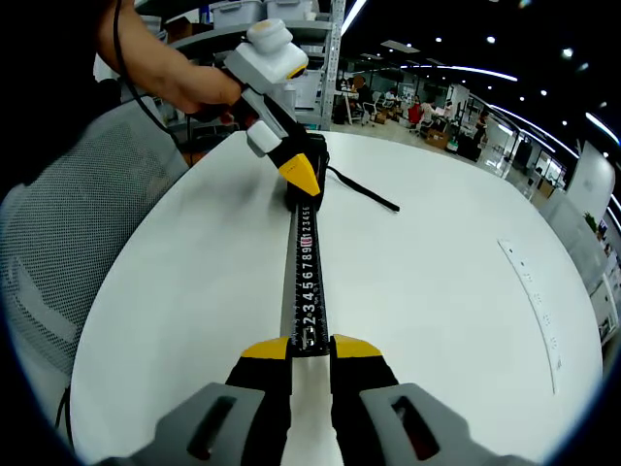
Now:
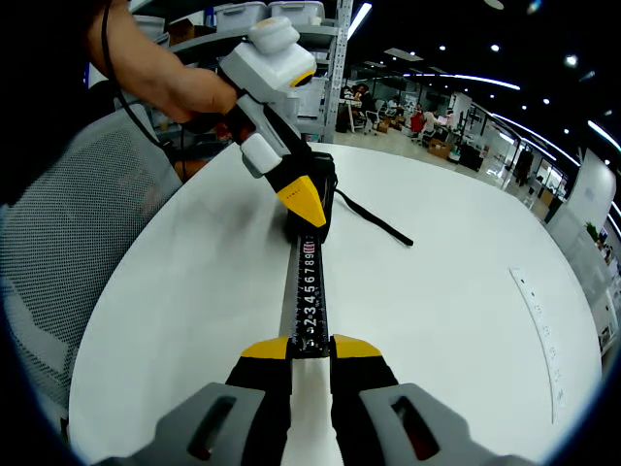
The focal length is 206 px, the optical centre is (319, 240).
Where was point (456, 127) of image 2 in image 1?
[454, 118]
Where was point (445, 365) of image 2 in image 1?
[436, 318]
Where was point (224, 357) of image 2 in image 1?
[228, 305]
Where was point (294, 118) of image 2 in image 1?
[292, 109]
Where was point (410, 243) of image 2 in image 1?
[397, 209]
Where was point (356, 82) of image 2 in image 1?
[353, 74]
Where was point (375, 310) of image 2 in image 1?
[366, 264]
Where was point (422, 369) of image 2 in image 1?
[412, 319]
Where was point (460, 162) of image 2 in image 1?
[458, 152]
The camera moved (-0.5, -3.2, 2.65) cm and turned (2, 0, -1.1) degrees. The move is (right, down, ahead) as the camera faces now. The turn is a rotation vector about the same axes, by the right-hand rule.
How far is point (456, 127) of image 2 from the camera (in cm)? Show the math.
In image 1: (454, 118)
Lens distortion: too large to triangulate
Depth ≈ 363.9 cm
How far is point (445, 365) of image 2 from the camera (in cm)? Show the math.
In image 1: (436, 318)
Lens distortion: too large to triangulate
Depth ≈ 13.6 cm
